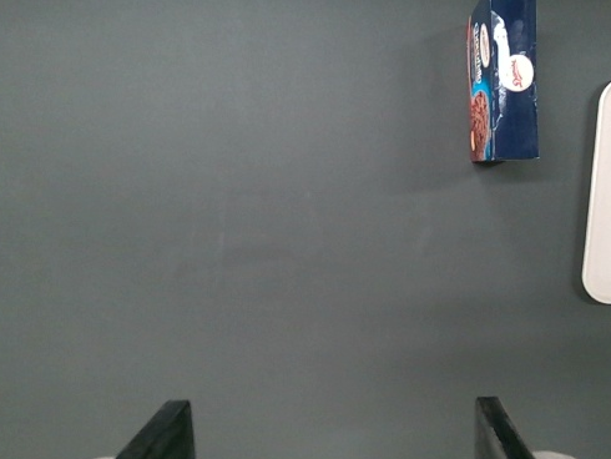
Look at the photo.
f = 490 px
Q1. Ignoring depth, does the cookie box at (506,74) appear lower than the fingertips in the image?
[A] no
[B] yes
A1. [A]

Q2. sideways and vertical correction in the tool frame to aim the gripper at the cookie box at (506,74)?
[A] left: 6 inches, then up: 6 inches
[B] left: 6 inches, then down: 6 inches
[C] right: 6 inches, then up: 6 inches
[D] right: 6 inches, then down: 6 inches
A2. [C]

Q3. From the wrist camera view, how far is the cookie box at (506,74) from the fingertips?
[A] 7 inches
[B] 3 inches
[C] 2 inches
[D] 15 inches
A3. [D]

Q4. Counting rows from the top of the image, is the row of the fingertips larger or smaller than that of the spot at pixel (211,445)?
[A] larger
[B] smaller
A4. [B]

